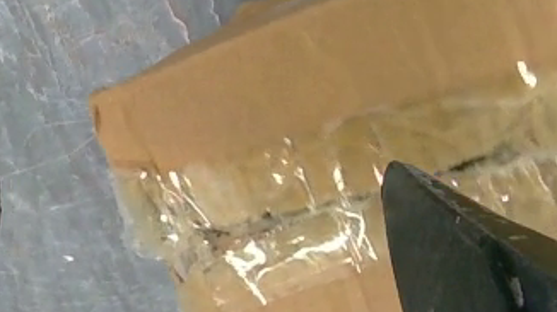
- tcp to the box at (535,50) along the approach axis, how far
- Roughly 28 mm ahead of the tips.
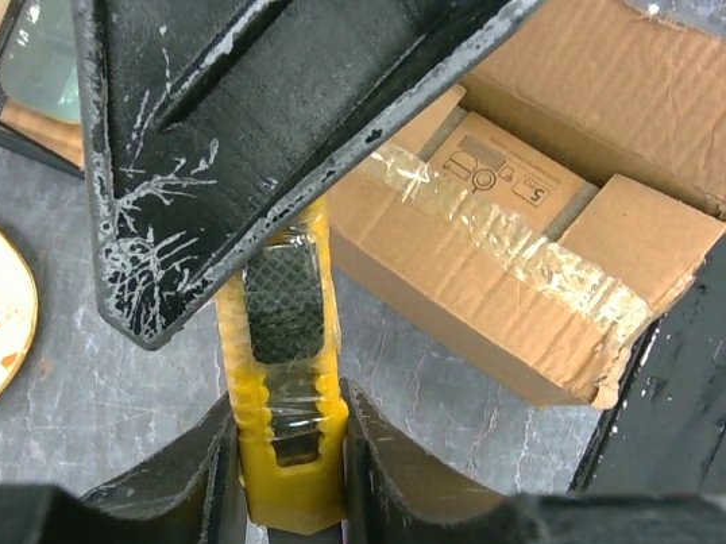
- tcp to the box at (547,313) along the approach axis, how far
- Roughly 85 mm ahead of the tips.
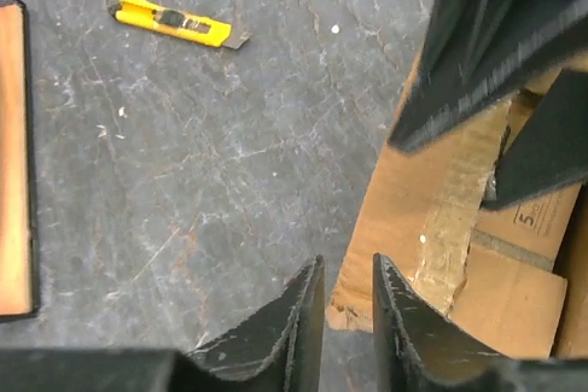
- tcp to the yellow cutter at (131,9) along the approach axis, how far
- Roughly 335 mm ahead of the tips.
